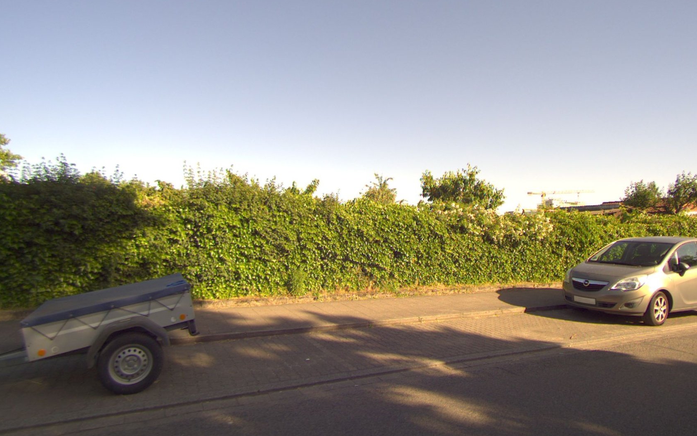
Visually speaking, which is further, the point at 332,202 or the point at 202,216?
the point at 332,202

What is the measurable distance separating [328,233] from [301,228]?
66 centimetres

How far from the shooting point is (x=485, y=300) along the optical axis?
7928mm

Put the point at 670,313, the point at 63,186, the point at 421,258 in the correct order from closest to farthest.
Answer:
the point at 63,186 < the point at 670,313 < the point at 421,258

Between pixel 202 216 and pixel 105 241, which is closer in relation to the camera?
pixel 105 241

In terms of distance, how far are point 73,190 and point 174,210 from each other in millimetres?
1549

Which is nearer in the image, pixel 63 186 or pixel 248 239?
pixel 63 186

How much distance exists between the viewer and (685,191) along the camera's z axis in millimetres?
16292

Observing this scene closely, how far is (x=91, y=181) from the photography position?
7.27m

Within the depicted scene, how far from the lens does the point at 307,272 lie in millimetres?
8625

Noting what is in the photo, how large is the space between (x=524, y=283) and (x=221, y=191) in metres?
7.64

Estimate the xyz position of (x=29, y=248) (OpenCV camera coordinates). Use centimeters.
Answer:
(-516, 48, 668)

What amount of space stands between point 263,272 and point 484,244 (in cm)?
602

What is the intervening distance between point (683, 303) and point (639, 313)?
257 cm

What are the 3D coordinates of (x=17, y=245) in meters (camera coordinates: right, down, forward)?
(-5.28, 0.42, 6.59)

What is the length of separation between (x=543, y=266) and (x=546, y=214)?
1735 mm

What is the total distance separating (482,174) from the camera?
21147 millimetres

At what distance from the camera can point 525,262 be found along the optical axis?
37.5 ft

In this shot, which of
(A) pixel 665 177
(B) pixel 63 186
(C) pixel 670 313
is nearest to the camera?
(B) pixel 63 186

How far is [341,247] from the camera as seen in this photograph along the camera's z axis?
9.09m

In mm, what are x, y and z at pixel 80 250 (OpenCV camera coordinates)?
(-4483, 526, 6881)

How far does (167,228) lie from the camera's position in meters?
7.61

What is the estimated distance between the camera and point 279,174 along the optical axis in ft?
28.0
